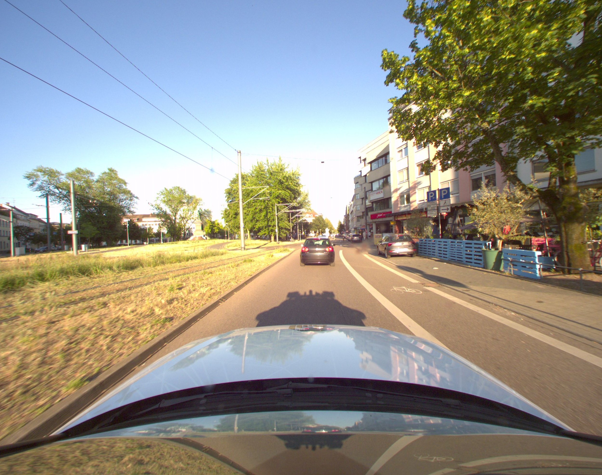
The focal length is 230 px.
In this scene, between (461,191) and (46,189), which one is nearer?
(461,191)

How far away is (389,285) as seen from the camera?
700 cm

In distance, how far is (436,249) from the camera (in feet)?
40.8

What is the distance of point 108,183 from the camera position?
5949cm

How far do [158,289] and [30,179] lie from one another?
70.8 metres

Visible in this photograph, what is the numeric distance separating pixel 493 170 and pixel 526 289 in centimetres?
1768

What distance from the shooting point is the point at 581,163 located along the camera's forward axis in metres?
13.8

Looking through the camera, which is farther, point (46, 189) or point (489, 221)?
point (46, 189)

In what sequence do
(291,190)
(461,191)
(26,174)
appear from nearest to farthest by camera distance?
1. (461,191)
2. (291,190)
3. (26,174)

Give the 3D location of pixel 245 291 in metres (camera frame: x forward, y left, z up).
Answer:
(6.37, 1.50, -1.46)

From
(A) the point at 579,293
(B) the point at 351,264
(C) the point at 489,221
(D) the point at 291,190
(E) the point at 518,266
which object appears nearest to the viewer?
(A) the point at 579,293

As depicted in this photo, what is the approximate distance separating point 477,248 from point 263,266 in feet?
29.2

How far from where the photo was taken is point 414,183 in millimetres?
27025

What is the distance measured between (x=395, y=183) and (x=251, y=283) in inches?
1103

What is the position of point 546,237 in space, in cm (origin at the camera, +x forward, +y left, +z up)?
(813, -873, 0)

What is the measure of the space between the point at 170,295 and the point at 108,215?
7122 centimetres

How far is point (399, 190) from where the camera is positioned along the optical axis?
29470mm

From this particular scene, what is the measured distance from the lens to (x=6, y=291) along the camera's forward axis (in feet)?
23.2

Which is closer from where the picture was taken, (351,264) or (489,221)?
(489,221)

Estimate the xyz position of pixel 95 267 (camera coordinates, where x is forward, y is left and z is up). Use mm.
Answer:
(9937, 8626, -1236)

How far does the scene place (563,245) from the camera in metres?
6.85

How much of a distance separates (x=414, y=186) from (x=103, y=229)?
239ft

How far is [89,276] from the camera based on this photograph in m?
9.72
